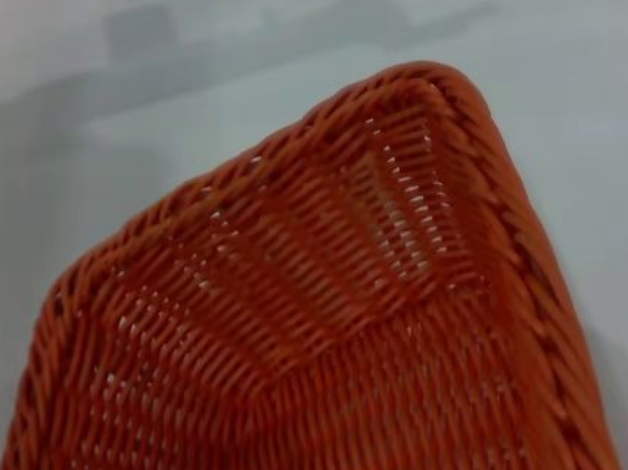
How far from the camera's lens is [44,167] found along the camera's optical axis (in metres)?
0.559

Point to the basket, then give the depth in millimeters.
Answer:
(329, 361), 422 millimeters

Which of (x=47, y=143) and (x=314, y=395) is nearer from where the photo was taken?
(x=314, y=395)

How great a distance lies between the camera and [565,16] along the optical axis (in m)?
0.584

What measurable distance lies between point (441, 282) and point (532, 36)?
231mm

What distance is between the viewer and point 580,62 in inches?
21.54

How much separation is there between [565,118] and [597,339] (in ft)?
0.532

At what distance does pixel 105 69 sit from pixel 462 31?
9.63 inches

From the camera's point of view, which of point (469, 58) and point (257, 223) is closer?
point (257, 223)

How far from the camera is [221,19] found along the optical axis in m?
0.647

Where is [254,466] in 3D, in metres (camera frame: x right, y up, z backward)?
(-0.026, -0.100, -0.397)

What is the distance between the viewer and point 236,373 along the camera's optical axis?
41.8cm

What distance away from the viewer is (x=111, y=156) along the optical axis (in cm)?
55.5

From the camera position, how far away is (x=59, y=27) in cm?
67.3

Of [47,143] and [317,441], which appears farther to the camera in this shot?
[47,143]

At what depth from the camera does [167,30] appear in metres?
0.648

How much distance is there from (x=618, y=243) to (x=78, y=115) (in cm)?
34.9

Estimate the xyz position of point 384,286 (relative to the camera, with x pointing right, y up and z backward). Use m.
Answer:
(0.033, -0.025, -0.424)
